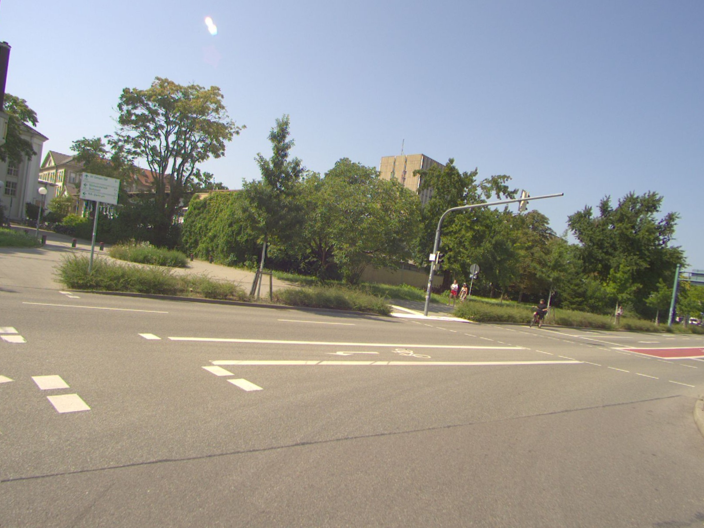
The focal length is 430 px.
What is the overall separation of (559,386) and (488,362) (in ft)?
6.14

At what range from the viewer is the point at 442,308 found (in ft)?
90.3

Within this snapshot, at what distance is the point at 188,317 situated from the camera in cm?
1052

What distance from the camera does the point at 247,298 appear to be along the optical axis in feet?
51.6

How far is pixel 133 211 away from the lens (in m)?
42.2

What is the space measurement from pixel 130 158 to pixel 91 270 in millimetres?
34855

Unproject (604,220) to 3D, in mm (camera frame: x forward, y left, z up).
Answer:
(65426, -36994, 6061)

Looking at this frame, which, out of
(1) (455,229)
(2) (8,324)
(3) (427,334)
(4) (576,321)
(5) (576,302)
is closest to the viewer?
(2) (8,324)

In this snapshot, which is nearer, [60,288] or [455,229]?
[60,288]

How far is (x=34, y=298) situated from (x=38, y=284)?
2.77 metres

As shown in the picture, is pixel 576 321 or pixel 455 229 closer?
pixel 576 321

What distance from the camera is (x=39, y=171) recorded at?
7783 cm

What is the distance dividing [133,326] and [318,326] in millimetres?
5392

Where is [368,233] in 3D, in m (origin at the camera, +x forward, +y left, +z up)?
(25.49, -0.94, 1.72)

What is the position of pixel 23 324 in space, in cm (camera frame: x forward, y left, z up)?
(697, 544, -97)

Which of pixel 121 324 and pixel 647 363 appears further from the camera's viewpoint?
pixel 647 363

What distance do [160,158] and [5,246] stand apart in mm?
27334

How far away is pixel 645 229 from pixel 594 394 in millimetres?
65343

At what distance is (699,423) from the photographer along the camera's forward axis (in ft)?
22.3

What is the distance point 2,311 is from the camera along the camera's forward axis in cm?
786

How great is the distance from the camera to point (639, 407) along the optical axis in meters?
7.46

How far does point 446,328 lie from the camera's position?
1751 centimetres

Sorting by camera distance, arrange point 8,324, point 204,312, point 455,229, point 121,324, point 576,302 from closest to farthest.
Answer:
point 8,324
point 121,324
point 204,312
point 455,229
point 576,302
